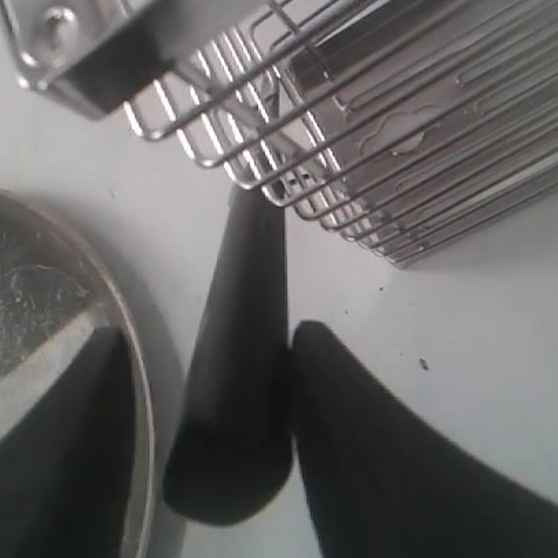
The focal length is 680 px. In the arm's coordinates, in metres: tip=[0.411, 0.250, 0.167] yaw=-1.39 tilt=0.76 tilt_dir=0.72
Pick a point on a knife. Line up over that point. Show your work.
Knife: pixel (235, 375)
Spot straight below the gripper: (370, 413)
Offset right in the image ≈ 0.011 m, after correcting for the viewing angle (in raw pixels, the point is left of the landing spot)
Offset up in the image ≈ 0.004 m
Image right, in the arm's axes = (cos(yaw), sin(yaw)) = (cos(-1.39), sin(-1.39)) = (0.180, -0.984)
Image up, in the arm's axes = (-sin(yaw), cos(yaw)) = (0.984, 0.180)
Move = offset right × image right + offset up × image up = 0.011 × (0.180, -0.984) + 0.004 × (0.984, 0.180) = (0.006, -0.010) m
Goal = tip + move = (0.411, 0.250) + (0.006, -0.010) = (0.417, 0.240) m
Distance to move = √(0.006² + (-0.010)²) = 0.012 m
Lined up to begin with (within 0.02 m)? 0.012 < 0.02, so yes
